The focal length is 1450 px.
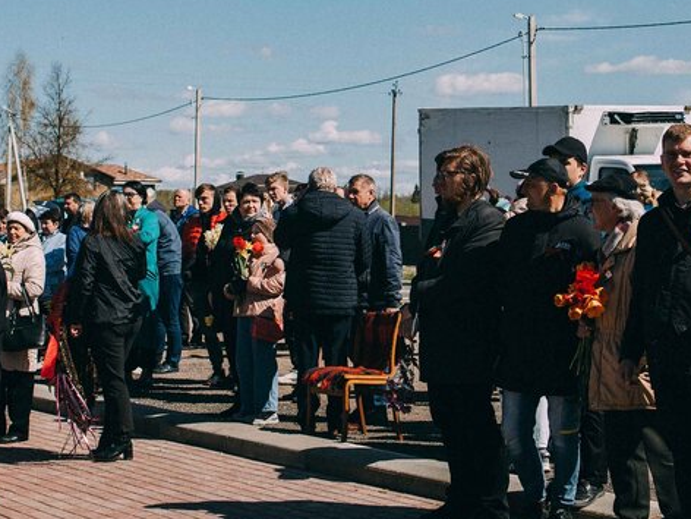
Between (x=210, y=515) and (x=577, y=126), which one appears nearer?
(x=210, y=515)

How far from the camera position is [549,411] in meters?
7.87

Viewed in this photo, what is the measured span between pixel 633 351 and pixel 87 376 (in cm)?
563

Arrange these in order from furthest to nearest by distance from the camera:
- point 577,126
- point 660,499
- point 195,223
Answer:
point 577,126, point 195,223, point 660,499

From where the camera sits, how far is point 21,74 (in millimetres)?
62565

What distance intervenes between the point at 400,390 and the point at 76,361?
2547mm

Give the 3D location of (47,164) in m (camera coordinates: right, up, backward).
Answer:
(-11.58, 3.66, -56.07)

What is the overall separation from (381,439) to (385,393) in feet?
2.43

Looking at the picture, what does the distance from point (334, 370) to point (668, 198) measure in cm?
463

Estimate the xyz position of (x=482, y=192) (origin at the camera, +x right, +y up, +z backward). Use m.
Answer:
(0.78, 0.38, -8.30)

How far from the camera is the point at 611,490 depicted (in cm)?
863

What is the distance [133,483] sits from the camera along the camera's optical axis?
9724 mm

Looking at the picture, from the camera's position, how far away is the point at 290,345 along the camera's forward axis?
1143 centimetres

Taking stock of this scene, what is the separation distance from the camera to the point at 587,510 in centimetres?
804

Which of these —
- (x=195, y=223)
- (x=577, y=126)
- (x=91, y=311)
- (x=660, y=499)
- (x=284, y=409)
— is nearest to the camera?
(x=660, y=499)

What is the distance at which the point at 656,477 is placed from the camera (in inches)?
286

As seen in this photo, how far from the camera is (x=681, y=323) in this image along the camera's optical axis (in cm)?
635

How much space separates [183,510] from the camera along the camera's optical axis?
873 cm

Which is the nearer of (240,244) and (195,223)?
(240,244)

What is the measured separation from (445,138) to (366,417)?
1896 centimetres

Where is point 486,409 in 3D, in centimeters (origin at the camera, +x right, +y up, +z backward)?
(77, -82, -806)

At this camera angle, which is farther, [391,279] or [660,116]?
[660,116]

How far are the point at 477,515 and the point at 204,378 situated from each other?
7.83m
